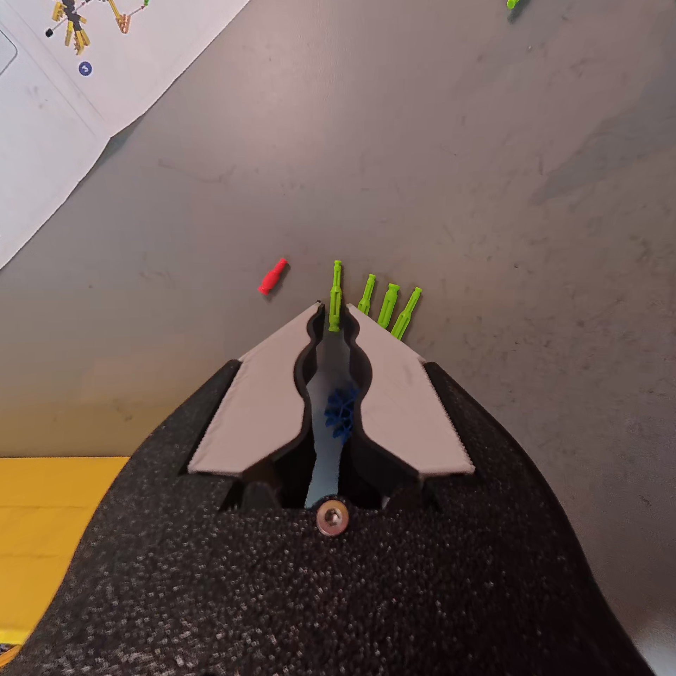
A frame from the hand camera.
depth at the surface at <30, 268> = 16.5 cm
closest between the surface at <158, 405> and the surface at <348, 230> = the surface at <348, 230>
estimated depth of the surface at <500, 122> = 13.6 cm
camera depth of the surface at <140, 386> = 17.1 cm
